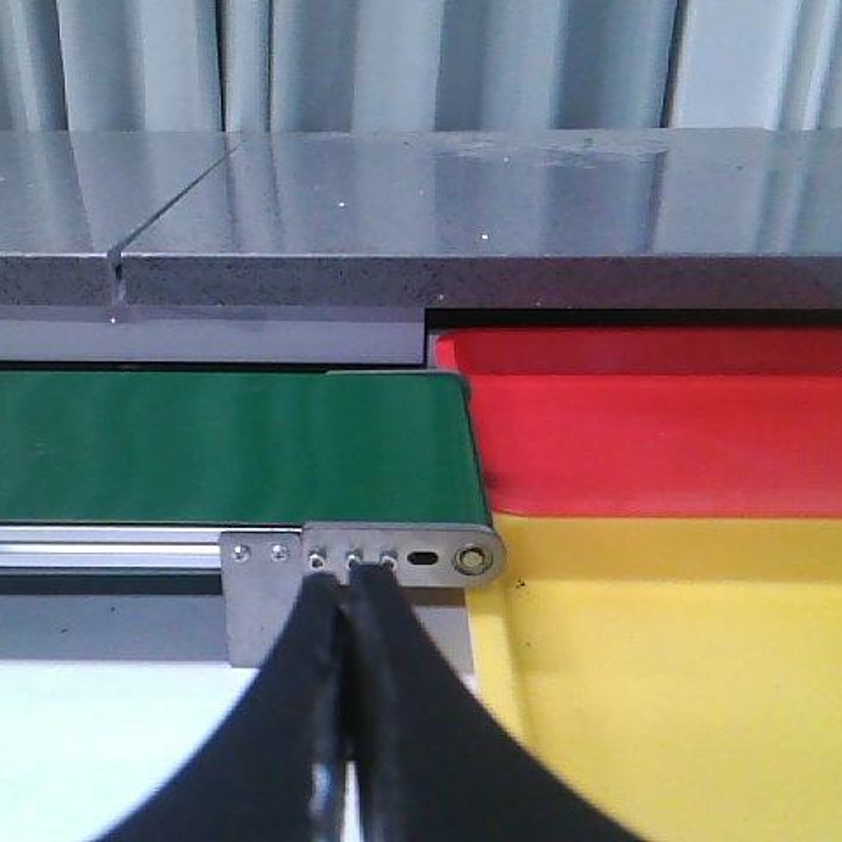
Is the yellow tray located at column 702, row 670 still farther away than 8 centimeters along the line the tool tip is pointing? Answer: Yes.
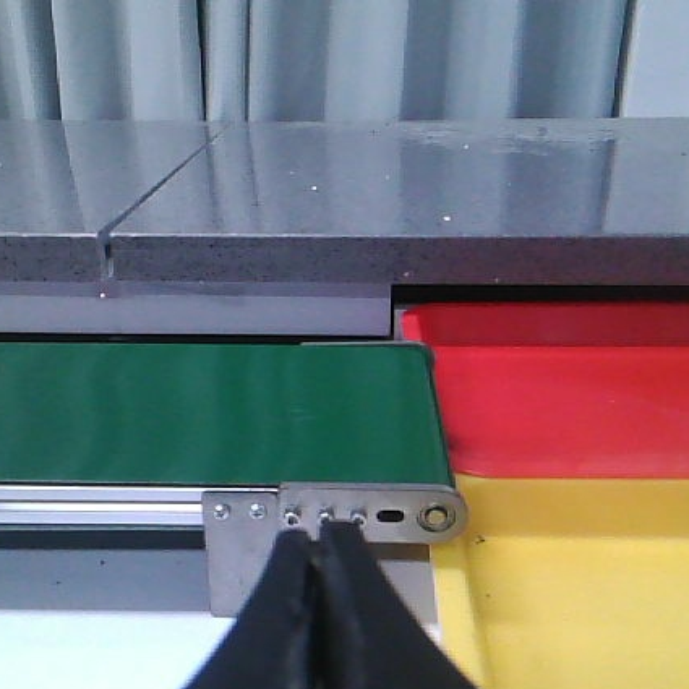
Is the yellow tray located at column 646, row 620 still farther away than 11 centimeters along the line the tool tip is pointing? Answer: Yes.
